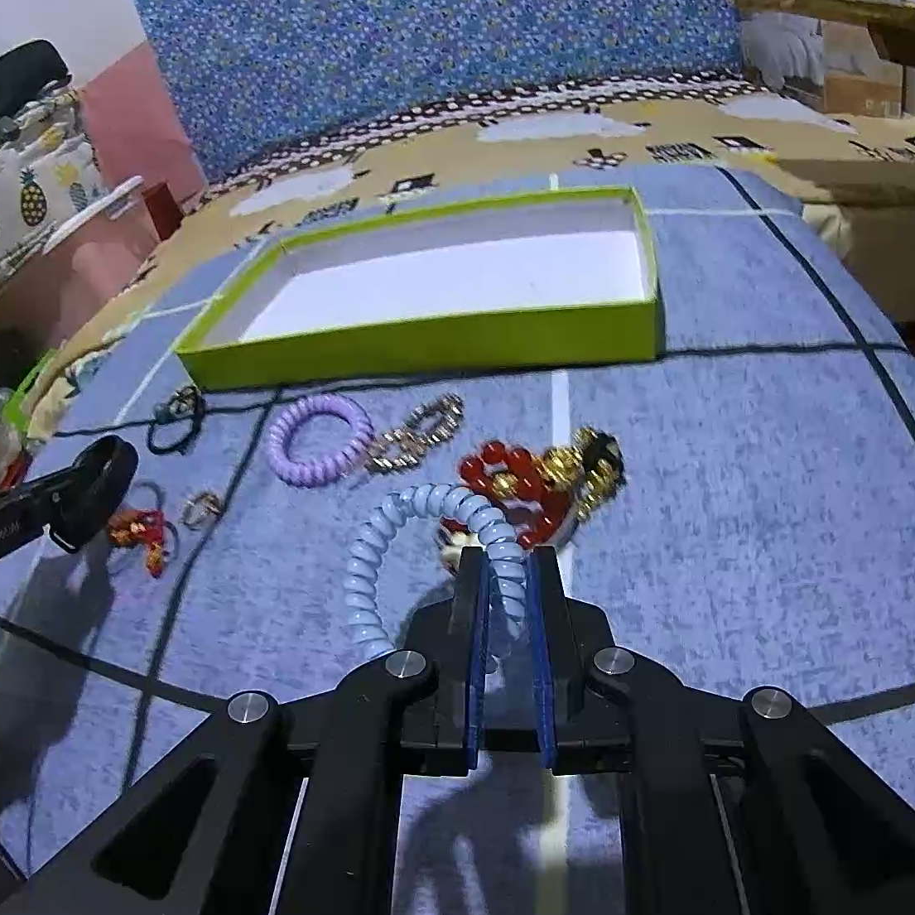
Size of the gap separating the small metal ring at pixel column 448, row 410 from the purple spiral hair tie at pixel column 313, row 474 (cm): 1.5
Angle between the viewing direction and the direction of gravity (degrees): 44
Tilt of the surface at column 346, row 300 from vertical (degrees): 90
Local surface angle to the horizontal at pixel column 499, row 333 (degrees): 89
